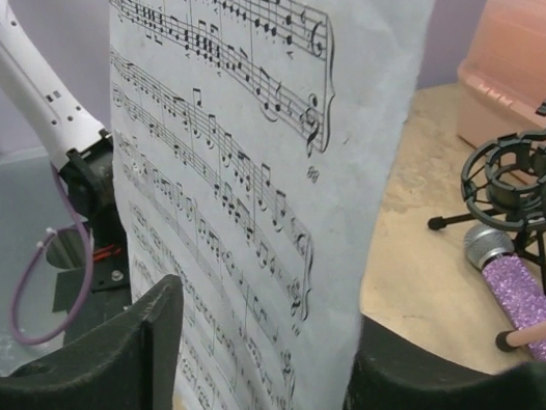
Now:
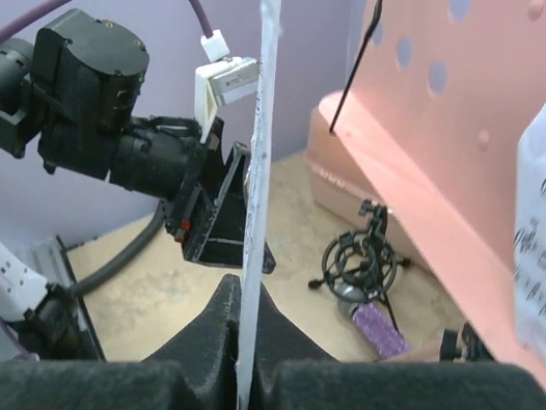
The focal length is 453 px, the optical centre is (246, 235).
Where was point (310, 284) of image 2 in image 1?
[431, 223]
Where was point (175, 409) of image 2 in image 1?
on the gripper
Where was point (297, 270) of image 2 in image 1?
[416, 205]
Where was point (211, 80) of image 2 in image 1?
out of view
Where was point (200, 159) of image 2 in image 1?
out of view
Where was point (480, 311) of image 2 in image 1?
out of view
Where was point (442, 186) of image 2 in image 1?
out of view
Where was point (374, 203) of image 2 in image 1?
out of view
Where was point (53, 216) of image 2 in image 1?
hidden
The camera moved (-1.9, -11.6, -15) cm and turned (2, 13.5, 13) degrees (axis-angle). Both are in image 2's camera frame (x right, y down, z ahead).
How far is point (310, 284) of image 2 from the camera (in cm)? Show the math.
In image 1: (431, 223)
Lens distortion: small
Without the rotation = (431, 223) rotated by (-2, -13.5, -13) degrees = (311, 212)
Shift in y = 212 - 284 = -72 px
Pixels from centre = 212 - 235 = -23 px
Depth = (focal length · move down - pixels from centre · move ahead) / shift = (453 · (-11.6) - (-23) · (-15)) / (-72) = (-5254.8 - 345) / (-72) = -5599.8 / (-72) = 77.8 cm
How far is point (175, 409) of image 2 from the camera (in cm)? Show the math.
In image 1: it moves with the camera, so can't triangulate
Estimated depth ≈ 3.7 cm
